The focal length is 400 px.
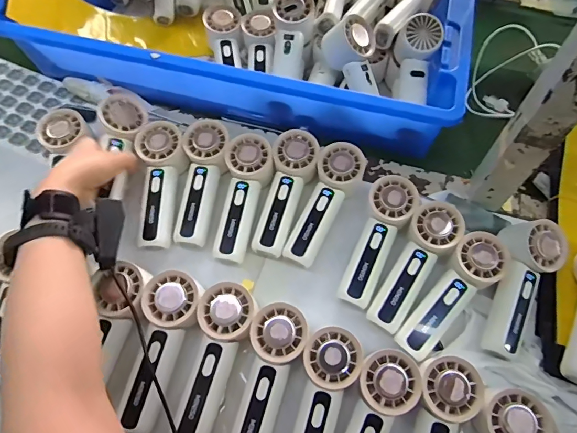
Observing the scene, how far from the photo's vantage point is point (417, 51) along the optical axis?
0.515 m

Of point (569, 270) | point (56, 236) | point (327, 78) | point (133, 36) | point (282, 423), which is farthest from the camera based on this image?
point (133, 36)

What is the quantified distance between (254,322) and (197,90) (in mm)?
343

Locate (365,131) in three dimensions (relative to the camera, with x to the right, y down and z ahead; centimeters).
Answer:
(10.6, -11.7, 54.2)

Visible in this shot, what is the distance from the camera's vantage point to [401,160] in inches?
22.29

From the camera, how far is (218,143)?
1.655ft

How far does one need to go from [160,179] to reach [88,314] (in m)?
0.197

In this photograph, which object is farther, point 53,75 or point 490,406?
point 53,75

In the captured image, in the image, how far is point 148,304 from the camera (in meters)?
0.419

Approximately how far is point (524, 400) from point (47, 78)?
757 mm

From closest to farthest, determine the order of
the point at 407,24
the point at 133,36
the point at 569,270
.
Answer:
the point at 569,270 → the point at 407,24 → the point at 133,36

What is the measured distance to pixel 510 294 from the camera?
438 mm

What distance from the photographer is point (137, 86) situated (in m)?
0.587

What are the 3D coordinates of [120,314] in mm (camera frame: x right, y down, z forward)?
(-173, 102, 426)

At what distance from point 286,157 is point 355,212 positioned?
4.27 inches

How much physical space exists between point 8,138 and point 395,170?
1.778ft

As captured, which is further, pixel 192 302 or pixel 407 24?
pixel 407 24

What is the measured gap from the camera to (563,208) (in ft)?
1.603

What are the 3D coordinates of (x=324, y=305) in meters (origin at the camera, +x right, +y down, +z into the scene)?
(0.043, 0.105, 0.469)

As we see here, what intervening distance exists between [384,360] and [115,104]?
44.0 cm

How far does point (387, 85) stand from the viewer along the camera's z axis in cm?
61.0

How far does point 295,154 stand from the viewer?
49.0cm
